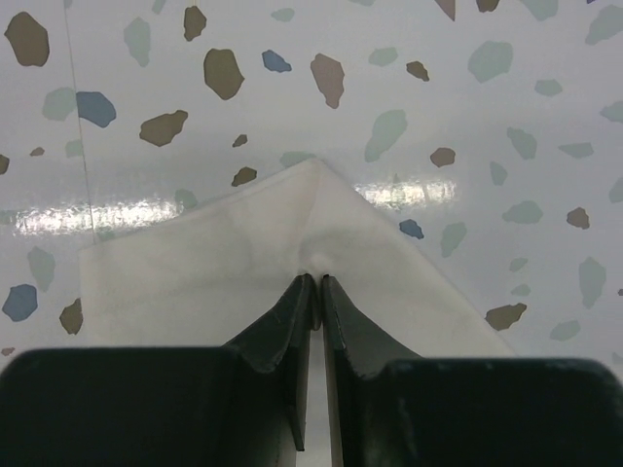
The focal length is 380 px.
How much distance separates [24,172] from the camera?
0.143m

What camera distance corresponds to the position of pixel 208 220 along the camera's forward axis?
151 mm

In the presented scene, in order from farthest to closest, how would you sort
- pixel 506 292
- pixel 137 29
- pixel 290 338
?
pixel 506 292, pixel 137 29, pixel 290 338

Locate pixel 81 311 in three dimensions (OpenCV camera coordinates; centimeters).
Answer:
(-9.5, 2.9, 15.1)

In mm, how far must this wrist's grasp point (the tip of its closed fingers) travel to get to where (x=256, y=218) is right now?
35

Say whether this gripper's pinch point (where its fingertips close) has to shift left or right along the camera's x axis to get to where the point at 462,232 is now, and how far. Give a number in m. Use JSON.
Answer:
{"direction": "right", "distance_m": 0.061}

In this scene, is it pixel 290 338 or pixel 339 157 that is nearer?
pixel 290 338

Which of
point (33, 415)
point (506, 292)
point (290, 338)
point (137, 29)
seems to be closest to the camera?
point (33, 415)

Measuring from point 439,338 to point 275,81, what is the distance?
0.408ft

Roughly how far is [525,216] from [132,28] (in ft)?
0.566

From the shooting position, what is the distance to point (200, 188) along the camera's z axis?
149 millimetres

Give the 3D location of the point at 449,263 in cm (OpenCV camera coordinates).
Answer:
(5.5, 1.0, 16.1)

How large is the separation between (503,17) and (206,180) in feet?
0.443

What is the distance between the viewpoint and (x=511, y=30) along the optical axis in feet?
0.500

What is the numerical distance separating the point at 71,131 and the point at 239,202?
0.224 feet

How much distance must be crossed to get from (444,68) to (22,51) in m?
0.159

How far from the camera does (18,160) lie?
0.143 meters

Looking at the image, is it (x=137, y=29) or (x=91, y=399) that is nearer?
(x=91, y=399)

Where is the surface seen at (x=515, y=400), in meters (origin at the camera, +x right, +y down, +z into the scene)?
(0.016, 0.013, 0.031)

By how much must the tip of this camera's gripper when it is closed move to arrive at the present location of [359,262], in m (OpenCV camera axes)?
(0.018, -0.009, 0.007)

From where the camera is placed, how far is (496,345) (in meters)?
0.166

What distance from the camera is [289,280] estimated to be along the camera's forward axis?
157 millimetres

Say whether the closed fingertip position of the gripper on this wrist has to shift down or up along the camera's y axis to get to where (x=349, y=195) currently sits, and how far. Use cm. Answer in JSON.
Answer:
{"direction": "up", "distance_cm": 3.6}

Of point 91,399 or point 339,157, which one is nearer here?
point 91,399

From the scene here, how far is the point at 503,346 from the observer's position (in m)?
0.167

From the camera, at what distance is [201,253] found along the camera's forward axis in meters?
0.152

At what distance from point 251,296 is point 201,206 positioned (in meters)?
0.041
